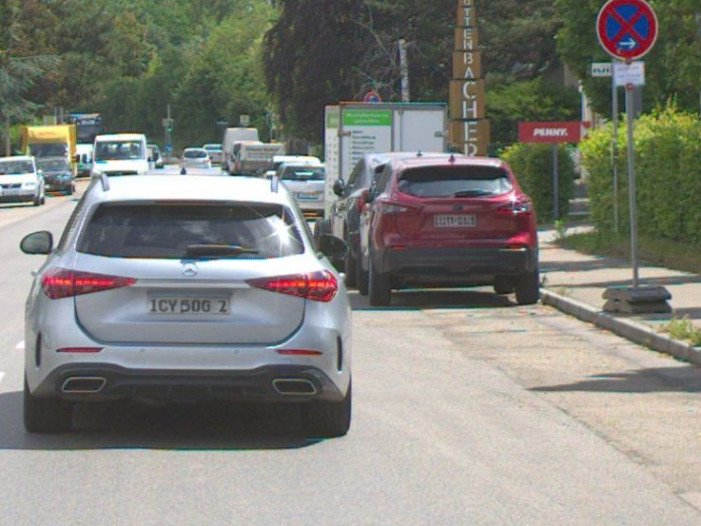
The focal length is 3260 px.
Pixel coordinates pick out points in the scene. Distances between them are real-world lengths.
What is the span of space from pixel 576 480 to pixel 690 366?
9.10 metres

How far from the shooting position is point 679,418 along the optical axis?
64.9 feet

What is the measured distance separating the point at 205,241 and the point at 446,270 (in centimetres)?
1747

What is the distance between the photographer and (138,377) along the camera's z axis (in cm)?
1670

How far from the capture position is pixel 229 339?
1677 cm

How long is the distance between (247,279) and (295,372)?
0.55 m

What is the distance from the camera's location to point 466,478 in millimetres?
16136

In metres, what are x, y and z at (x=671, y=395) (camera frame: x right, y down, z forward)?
(2.11, 0.86, 21.57)

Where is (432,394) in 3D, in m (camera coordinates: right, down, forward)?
(0.55, 0.87, 21.76)

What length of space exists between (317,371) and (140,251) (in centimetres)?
113

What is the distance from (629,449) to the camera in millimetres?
17798

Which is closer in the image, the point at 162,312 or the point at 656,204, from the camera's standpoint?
the point at 162,312

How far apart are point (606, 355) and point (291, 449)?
30.2ft

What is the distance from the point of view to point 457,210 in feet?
113

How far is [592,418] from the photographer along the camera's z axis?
19.9 m

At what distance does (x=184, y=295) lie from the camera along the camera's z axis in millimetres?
16866

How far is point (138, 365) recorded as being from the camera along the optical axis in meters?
16.7

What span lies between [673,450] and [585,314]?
1526 cm

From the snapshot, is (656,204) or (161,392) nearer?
(161,392)

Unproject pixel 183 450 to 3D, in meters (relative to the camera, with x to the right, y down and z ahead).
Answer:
(-0.90, 1.00, 17.55)
